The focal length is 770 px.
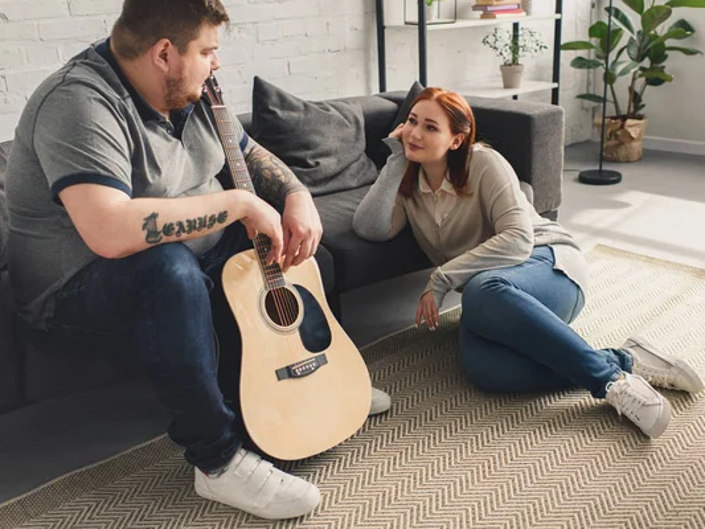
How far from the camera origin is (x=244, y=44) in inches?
118

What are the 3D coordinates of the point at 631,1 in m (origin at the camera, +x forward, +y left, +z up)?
(3.95, -1.43, 1.35)

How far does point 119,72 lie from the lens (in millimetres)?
1539

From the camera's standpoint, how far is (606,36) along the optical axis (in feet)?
13.2

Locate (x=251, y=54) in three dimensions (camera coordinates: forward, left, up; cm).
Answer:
(302, 39, 82)

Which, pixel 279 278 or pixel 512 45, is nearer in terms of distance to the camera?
pixel 279 278

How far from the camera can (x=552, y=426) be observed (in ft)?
5.85

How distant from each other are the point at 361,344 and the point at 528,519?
864 millimetres

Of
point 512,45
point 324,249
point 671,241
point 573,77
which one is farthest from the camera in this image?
point 573,77

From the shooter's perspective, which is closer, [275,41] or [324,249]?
[324,249]

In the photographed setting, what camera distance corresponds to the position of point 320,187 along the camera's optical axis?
257 centimetres

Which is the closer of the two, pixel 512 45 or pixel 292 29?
pixel 292 29

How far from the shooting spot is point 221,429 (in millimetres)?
1509

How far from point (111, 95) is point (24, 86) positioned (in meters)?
1.21

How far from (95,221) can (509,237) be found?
1021 millimetres

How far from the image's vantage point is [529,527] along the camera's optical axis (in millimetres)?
1466

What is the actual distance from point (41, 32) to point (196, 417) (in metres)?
1.61

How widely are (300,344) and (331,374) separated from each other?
0.10 meters

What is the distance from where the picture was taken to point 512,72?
3.77 meters

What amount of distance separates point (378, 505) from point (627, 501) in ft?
1.61

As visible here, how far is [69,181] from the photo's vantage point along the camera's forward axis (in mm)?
1369

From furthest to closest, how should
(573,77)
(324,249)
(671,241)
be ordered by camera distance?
(573,77) → (671,241) → (324,249)

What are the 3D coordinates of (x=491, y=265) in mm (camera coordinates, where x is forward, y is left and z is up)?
(1943, -350, -2)
